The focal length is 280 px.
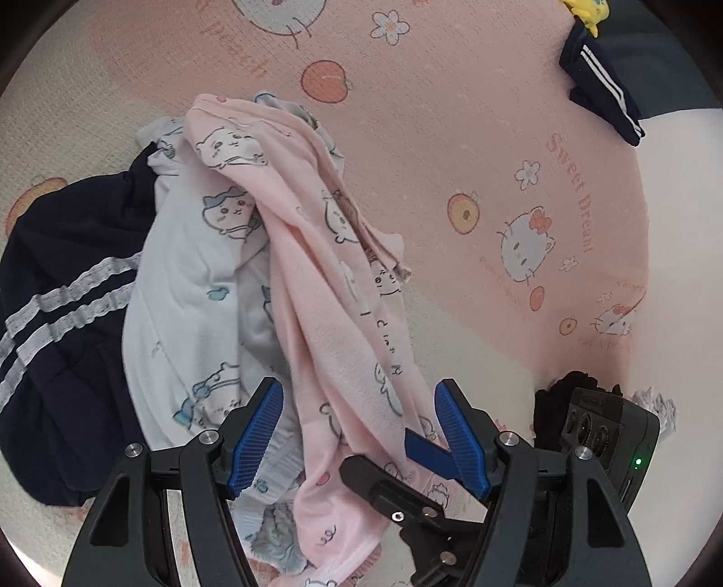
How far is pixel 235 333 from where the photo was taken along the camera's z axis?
0.118 meters

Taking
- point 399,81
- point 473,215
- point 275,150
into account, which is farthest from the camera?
point 473,215

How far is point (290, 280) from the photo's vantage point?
0.126 metres

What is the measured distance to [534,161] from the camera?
1.046 ft

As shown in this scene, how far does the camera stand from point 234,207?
0.434ft

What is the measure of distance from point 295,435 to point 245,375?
4.2cm

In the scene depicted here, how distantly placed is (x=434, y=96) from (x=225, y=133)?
0.274 m

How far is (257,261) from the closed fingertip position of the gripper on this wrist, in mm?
79

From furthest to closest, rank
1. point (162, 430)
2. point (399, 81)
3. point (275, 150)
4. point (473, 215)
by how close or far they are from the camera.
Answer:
point (473, 215) → point (399, 81) → point (275, 150) → point (162, 430)

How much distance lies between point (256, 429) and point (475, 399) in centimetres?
32.4

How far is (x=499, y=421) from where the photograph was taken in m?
0.348

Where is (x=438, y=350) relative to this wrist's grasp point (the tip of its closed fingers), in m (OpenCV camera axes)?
(0.093, 0.022, 0.185)

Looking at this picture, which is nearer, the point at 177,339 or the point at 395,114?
the point at 177,339

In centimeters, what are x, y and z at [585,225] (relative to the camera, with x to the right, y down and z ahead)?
(43.6, -14.8, 38.6)

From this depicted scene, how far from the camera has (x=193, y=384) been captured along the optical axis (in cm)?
10.6

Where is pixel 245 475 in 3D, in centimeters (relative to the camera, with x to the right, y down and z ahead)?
(-3.3, 5.0, 6.4)

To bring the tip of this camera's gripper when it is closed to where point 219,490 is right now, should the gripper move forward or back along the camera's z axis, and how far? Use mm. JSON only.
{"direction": "back", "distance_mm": 77}

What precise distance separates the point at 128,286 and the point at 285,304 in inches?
3.36

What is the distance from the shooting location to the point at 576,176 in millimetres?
324

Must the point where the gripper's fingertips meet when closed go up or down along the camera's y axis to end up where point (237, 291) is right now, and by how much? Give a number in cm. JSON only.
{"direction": "up", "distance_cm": 4.0}

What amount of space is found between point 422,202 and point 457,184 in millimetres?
66

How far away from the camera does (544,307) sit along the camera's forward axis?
47.5 centimetres

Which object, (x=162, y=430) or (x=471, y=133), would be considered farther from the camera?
(x=471, y=133)

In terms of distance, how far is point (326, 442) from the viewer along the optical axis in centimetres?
12.2

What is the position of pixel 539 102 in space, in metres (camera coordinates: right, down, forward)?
(0.258, -0.287, 0.254)

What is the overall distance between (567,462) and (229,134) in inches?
8.32

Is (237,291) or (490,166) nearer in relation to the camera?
(237,291)
